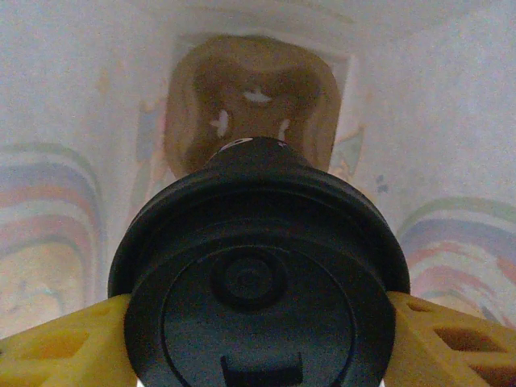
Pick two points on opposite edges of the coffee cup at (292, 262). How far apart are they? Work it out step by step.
Physical size: about 7.8 cm
Edges: (113, 262), (405, 262)
Size in the image = 405 - 113 = 292 px
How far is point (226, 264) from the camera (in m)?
0.073
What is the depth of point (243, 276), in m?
0.074
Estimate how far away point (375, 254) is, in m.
0.084
